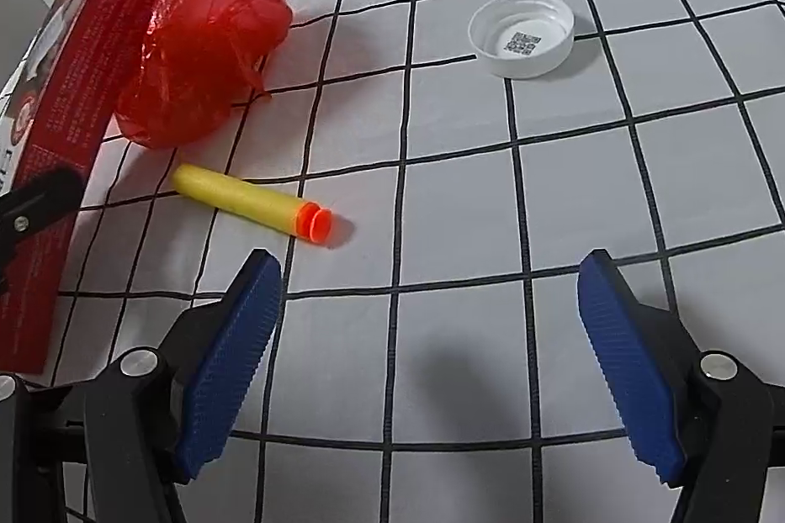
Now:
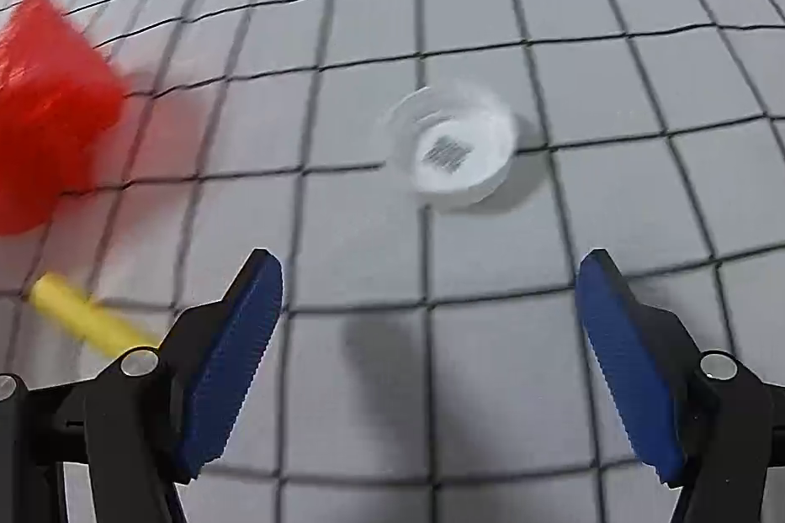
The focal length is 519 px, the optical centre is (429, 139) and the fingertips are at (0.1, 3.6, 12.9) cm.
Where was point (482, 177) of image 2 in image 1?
[548, 48]
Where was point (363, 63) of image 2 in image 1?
out of view
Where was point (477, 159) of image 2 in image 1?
[545, 43]
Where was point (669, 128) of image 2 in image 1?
[696, 15]
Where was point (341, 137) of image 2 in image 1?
[437, 43]
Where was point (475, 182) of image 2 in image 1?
[543, 52]
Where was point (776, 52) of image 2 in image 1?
out of view
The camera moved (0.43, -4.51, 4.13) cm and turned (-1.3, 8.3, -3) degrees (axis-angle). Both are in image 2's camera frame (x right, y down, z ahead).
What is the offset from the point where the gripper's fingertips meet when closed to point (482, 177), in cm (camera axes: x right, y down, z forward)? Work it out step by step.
Match in image 1: (548, 48)
Lens distortion: small
With the camera's turn undone = (548, 48) rotated by (1.3, -8.3, 3) degrees = (476, 42)
Shift in y = 42 - 177 = -135 px
Pixels from centre = 42 - 139 = -97 px
Depth = (focal length × move down - pixels from centre × move ahead) / shift = (519 × (-4.51) - (-97) × 4.13) / (-135) = (-2340.69 - (-400.61)) / (-135) = -1940.08 / (-135) = 14.4 cm
Right of the camera = (x - centre x) × depth / focal length = (482 - 429) × 14.4 / 519 = 1.5 cm
Down from the camera = (y - centre y) × depth / focal length = (177 - 139) × 14.4 / 519 = 1.1 cm
Offset = (right, down, depth) - fingertips = (1.5, 1.1, 14.4) - (0.1, 3.6, 12.9) = (1.4, -2.5, 1.5) cm
Between the fingers? no
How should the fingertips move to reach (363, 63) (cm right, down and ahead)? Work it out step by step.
Match in image 1: out of view, so can't triangulate
Depth ≈ 18.9 cm
Right of the camera = (x - centre x) × depth / focal length = (363 - 429) × 18.9 / 519 = -2.4 cm
Down from the camera = (y - centre y) × depth / focal length = (63 - 139) × 18.9 / 519 = -2.8 cm
Offset = (right, down, depth) - fingertips = (-2.4, -2.8, 18.9) - (0.1, 3.6, 12.9) = (-2.5, -6.4, 6.0) cm
Between the fingers? no
